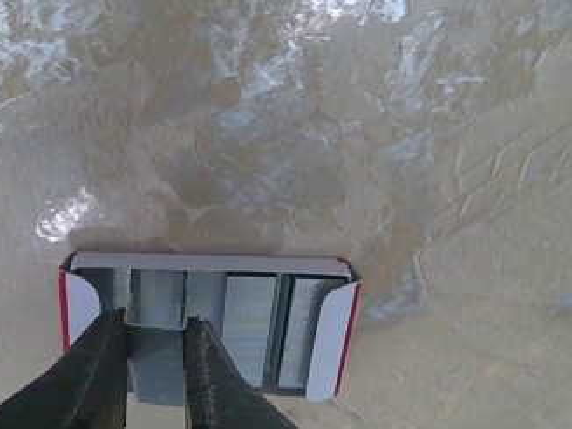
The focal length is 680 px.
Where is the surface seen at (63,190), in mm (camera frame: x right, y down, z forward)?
(-53, -6, 155)

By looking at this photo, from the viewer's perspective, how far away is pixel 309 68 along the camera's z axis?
0.149 meters

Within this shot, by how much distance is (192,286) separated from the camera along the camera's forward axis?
166 mm

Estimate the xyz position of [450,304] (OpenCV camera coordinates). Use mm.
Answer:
(43, 24, 186)

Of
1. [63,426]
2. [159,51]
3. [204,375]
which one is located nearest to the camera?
[63,426]

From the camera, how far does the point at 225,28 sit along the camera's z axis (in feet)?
0.466

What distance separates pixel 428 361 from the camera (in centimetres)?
19.5

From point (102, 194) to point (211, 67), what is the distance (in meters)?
0.040

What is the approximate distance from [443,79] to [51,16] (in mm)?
85

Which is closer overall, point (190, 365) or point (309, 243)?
point (190, 365)

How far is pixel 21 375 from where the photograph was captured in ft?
0.595

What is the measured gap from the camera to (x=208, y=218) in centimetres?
16.4

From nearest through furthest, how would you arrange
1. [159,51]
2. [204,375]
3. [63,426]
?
1. [63,426]
2. [204,375]
3. [159,51]

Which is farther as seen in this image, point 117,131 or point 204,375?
point 117,131

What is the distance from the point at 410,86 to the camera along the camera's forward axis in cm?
15.4

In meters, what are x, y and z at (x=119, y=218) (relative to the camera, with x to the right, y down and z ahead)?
(-0.040, 0.001, 0.161)

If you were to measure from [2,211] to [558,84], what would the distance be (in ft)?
0.429

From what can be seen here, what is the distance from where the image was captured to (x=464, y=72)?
6.07 inches

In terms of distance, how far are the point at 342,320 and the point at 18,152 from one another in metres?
0.088

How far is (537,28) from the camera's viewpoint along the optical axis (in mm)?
151

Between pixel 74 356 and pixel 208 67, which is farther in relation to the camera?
pixel 208 67

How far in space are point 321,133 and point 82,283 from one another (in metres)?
0.065
